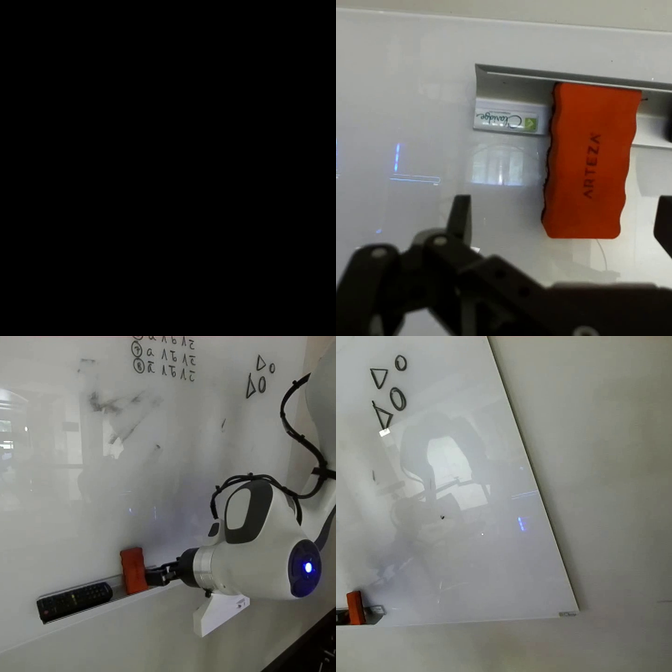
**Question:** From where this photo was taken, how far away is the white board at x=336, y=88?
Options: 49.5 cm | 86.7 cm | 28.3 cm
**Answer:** 28.3 cm

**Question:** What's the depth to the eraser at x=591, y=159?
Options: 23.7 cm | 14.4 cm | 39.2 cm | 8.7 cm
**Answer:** 23.7 cm

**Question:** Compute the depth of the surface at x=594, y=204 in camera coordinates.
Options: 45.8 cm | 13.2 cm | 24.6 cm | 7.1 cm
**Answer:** 24.6 cm

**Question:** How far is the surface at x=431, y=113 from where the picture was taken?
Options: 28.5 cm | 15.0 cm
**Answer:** 28.5 cm

